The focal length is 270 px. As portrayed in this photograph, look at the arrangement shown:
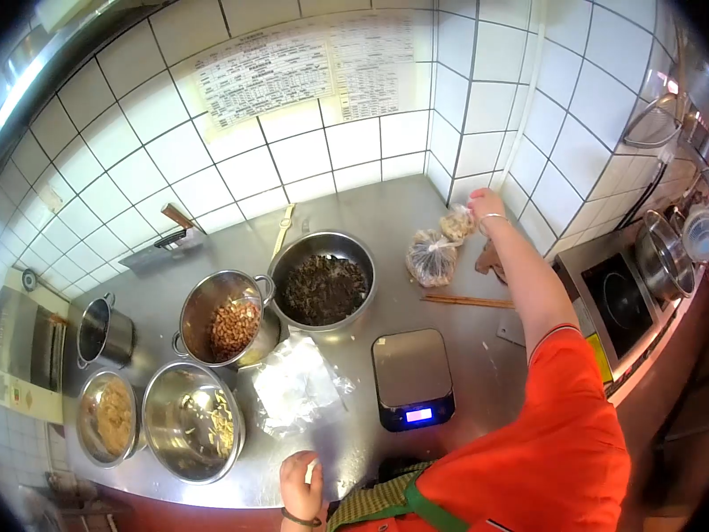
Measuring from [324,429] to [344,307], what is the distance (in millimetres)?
277

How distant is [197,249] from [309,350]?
0.563 m

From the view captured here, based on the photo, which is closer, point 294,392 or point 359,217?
point 294,392

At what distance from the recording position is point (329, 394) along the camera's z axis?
1.713ft

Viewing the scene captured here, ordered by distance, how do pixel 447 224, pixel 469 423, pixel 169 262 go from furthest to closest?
pixel 169 262 → pixel 447 224 → pixel 469 423

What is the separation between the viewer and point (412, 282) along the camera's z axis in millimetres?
645

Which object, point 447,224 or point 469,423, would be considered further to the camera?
point 447,224

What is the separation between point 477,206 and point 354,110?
15.22 inches

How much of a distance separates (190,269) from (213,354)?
0.389m

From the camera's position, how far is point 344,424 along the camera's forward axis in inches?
19.23

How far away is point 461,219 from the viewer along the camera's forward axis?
0.604 metres

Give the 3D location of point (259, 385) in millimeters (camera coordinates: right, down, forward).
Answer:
(-206, 256, 522)

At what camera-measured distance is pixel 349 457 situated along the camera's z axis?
45.8 cm

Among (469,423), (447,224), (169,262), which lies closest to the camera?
(469,423)

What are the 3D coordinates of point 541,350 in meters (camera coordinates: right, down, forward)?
(0.217, 0.096, 0.249)

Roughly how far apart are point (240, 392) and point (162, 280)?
1.770ft

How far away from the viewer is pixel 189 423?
0.491 metres

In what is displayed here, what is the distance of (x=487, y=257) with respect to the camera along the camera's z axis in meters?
0.631

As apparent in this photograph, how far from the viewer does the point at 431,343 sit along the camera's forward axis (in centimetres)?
53.9

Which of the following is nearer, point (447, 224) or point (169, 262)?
point (447, 224)

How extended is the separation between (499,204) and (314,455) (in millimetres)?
544

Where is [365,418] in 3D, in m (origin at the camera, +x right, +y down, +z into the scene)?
(0.023, 0.308, 0.489)

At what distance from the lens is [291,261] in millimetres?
677
